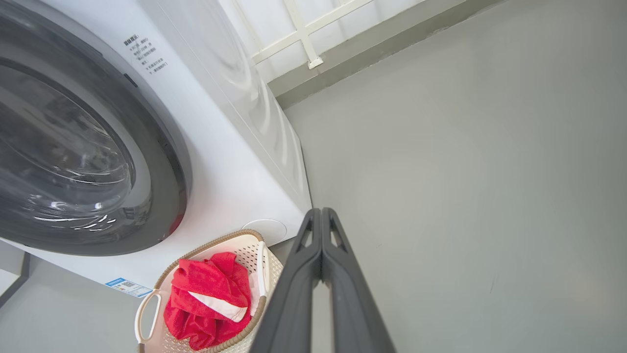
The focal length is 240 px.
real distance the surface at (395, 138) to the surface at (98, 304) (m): 1.19
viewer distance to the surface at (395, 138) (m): 0.71
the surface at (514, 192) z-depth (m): 0.46
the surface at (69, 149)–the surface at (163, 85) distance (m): 0.26
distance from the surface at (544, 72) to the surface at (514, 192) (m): 0.41
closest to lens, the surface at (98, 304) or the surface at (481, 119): surface at (481, 119)
